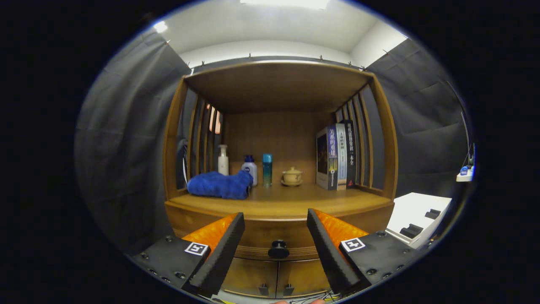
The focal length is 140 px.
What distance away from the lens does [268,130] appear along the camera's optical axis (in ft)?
2.153

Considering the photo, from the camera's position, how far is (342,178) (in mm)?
431

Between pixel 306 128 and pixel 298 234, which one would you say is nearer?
pixel 298 234

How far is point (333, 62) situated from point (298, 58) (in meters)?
0.468

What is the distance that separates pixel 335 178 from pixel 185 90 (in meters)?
0.595

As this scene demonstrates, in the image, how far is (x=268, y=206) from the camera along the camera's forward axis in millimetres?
308

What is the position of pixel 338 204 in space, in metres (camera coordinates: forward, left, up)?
(0.292, -0.160, -0.130)

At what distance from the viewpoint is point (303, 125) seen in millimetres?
641

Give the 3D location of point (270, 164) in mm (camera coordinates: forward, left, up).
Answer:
(578, 8, -31)

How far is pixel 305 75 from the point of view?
0.330 metres

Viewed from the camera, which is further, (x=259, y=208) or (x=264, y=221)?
(x=259, y=208)

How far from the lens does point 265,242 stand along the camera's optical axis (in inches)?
9.31

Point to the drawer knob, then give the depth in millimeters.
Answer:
(278, 249), 211 millimeters

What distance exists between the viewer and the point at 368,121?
0.354 metres

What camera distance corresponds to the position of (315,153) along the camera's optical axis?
0.632 metres

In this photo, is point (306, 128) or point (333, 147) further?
point (306, 128)

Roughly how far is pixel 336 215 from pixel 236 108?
62.5cm

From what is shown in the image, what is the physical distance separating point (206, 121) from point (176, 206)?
15.82 inches
